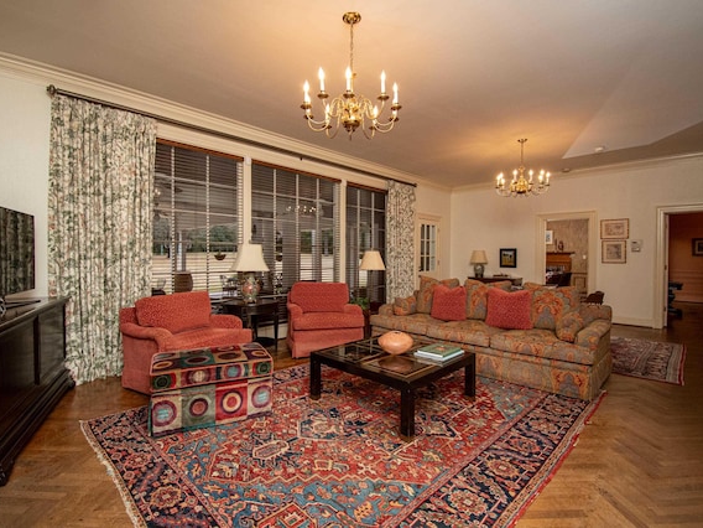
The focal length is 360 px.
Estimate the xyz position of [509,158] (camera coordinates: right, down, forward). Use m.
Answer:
(2.69, -1.81, 6.21)

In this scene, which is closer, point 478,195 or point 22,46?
point 22,46

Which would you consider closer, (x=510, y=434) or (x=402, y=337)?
(x=510, y=434)

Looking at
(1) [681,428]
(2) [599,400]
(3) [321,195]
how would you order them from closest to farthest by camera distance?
(1) [681,428], (2) [599,400], (3) [321,195]

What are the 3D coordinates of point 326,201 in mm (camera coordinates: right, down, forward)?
(-432, -1043, 5966)

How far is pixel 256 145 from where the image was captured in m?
4.90

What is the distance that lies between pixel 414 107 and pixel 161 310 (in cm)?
342

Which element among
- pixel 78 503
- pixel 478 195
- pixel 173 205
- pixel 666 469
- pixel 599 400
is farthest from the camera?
pixel 478 195

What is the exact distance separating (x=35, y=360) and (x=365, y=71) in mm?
3589

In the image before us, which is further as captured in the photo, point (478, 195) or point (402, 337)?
point (478, 195)

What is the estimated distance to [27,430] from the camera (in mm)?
2298

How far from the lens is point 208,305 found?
387 centimetres

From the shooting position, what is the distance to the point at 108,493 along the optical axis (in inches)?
71.9

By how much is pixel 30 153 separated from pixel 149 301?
5.59 feet

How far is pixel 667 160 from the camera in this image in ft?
20.6

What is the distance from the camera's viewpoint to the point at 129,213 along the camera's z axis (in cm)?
365

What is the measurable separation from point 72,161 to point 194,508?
130 inches

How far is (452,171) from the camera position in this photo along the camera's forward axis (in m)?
7.21

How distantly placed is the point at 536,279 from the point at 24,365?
8.34m

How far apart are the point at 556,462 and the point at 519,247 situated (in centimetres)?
663

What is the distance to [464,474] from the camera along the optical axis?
205cm

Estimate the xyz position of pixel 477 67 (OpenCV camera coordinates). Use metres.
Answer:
(1.12, -1.75, 3.23)

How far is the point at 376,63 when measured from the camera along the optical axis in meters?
3.16
